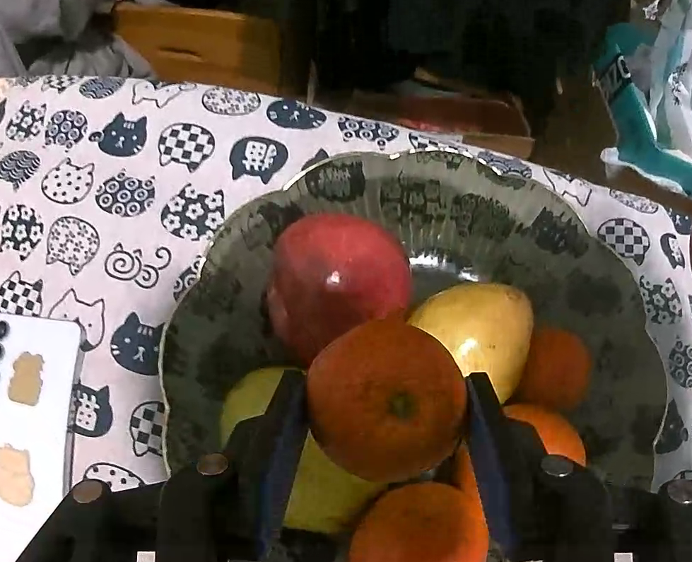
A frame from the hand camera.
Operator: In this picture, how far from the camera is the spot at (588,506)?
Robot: Approximately 0.057 m.
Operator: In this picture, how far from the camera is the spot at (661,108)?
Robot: Approximately 0.408 m.
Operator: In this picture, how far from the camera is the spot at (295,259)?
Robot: Approximately 0.180 m.
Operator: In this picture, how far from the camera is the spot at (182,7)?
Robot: Approximately 0.609 m.
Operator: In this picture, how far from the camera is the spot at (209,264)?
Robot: Approximately 0.201 m.
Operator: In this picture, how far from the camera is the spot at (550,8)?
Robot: Approximately 0.413 m.
